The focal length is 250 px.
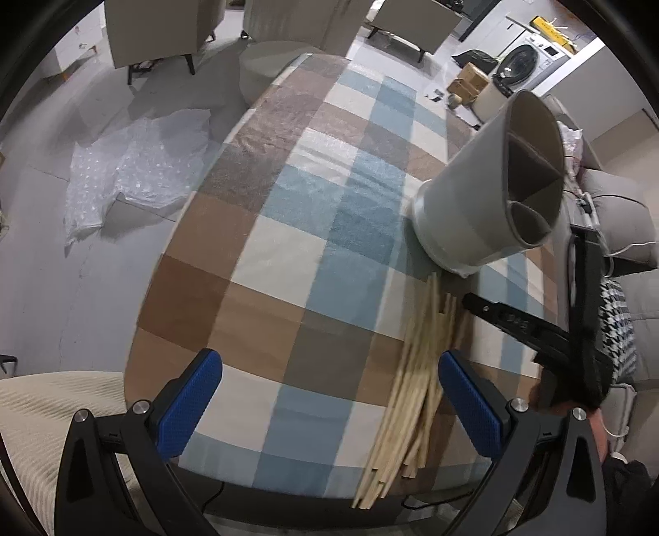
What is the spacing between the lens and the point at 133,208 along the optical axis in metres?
0.466

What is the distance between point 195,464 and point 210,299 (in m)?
0.139

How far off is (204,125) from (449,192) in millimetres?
686

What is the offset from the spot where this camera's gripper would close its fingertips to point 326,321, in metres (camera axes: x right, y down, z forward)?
(-0.002, -0.002, 0.073)

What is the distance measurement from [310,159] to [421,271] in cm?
15.8

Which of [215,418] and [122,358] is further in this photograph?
[122,358]

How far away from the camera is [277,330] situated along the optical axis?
19.1 centimetres

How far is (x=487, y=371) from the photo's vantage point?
24.7 centimetres

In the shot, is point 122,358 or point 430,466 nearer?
point 430,466

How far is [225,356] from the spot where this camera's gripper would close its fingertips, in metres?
0.091

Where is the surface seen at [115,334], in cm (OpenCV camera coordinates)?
(-47.5, 11.7, 40.8)

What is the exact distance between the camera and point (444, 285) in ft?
0.819

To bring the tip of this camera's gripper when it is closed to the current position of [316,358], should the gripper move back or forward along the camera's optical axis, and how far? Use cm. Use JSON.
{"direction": "forward", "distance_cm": 6.4}

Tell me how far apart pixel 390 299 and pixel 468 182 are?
123 millimetres

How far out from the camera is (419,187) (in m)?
0.270

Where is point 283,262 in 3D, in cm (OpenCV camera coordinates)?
(-3.7, -1.6, 20.4)

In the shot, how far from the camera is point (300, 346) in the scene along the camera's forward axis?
19.3 cm

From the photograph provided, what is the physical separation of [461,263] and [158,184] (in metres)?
0.634

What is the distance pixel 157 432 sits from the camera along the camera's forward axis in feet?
0.174

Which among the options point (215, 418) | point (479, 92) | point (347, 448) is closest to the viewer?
point (215, 418)

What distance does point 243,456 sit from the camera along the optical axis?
15.8 cm

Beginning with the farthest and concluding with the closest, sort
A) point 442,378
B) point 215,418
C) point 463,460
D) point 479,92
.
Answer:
point 479,92 → point 463,460 → point 215,418 → point 442,378

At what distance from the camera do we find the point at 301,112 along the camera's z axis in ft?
0.808

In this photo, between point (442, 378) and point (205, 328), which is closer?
point (442, 378)

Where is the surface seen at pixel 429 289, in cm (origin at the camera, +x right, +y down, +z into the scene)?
(10.1, 0.8, 24.2)

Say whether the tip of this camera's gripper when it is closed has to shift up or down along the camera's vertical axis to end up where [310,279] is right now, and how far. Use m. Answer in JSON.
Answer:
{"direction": "up", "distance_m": 0.037}

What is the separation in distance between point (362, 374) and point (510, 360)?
22.4cm
